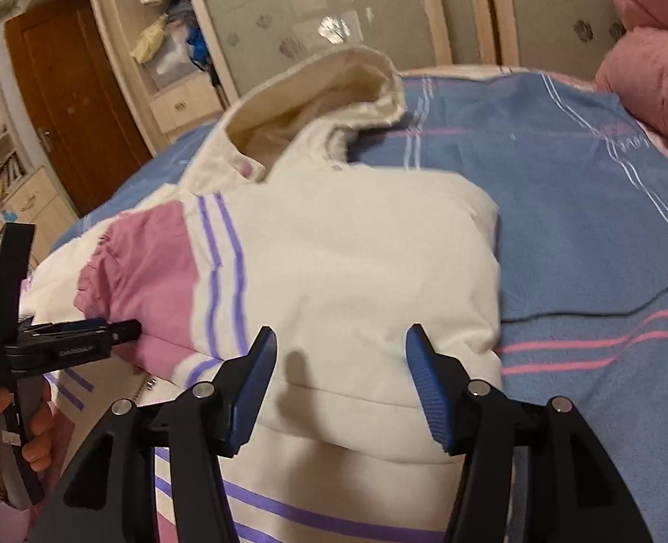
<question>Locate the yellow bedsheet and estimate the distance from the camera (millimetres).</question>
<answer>No yellow bedsheet in view, so I can't say.</answer>
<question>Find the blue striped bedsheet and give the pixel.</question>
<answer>x=587, y=231</answer>
